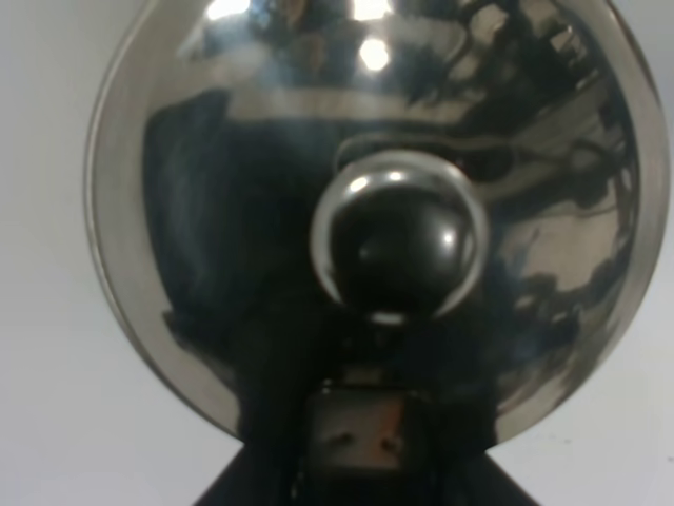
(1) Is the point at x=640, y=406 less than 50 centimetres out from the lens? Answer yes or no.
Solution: Yes.
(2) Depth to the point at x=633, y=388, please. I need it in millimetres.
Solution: About 241 millimetres.
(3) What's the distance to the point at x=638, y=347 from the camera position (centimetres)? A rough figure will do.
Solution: About 23 centimetres.
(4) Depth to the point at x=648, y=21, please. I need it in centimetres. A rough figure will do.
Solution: About 17 centimetres.
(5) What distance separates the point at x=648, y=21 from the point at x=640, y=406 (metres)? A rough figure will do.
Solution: About 0.14 metres.
